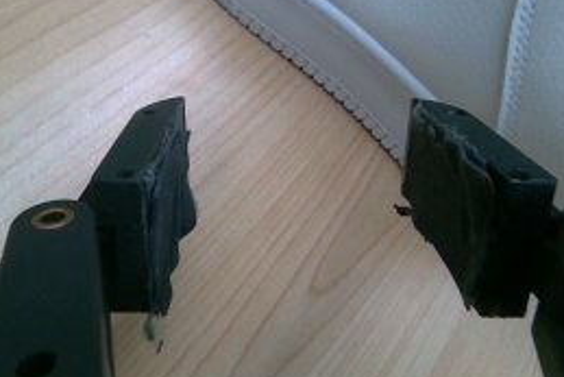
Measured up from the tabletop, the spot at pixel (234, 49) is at 0 centimeters.
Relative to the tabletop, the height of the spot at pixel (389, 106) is 2 centimeters.
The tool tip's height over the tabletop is 5 centimeters.
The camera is 14 centimeters above the tabletop.
